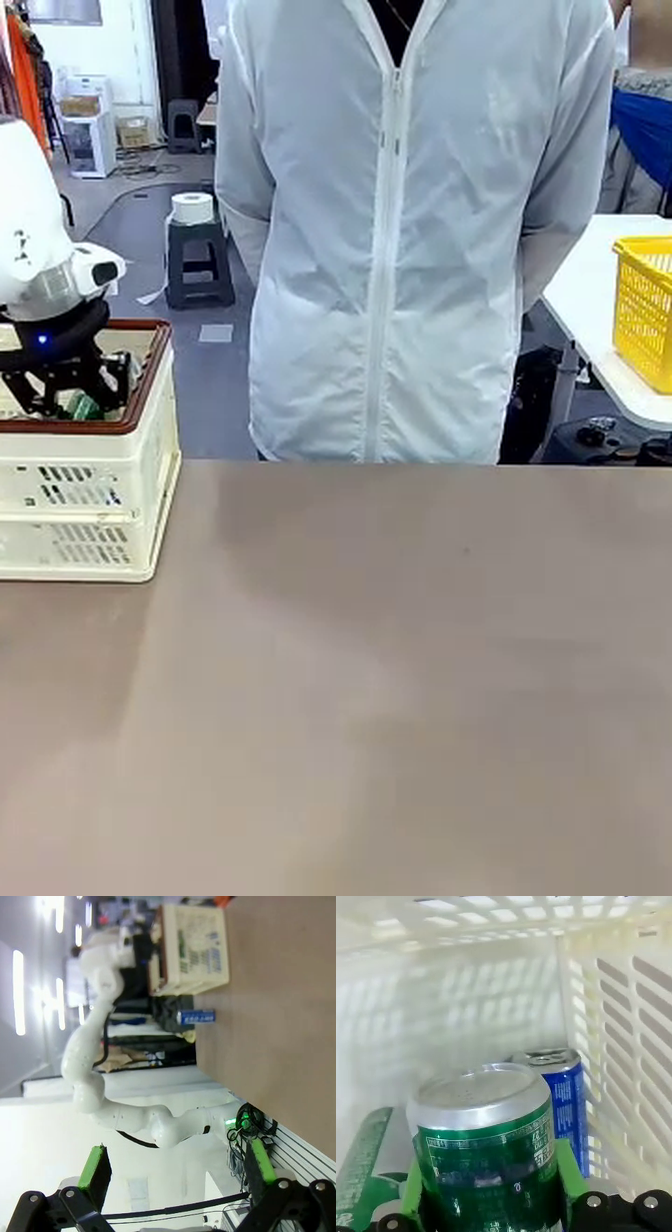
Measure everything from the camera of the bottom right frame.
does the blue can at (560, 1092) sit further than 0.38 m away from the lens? No.
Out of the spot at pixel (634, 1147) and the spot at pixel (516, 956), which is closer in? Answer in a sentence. Comparing the spot at pixel (634, 1147) with the spot at pixel (516, 956), the nearer to the camera is the spot at pixel (634, 1147).
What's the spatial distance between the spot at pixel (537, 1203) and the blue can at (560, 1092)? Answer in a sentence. In the real scene, the spot at pixel (537, 1203) and the blue can at (560, 1092) are separated by 0.102 m, point to point.
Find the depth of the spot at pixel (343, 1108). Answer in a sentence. The picture puts the spot at pixel (343, 1108) at a depth of 0.241 m.
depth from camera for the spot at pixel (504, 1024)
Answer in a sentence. The estimated depth of the spot at pixel (504, 1024) from the camera is 0.242 m.
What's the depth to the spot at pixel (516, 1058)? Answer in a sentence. From the lens, the spot at pixel (516, 1058) is about 0.242 m away.
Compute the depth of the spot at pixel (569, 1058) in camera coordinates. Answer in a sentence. The camera's distance to the spot at pixel (569, 1058) comes out to 0.226 m.
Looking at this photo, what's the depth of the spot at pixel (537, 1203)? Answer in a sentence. Measured from the camera, the spot at pixel (537, 1203) is 0.114 m away.
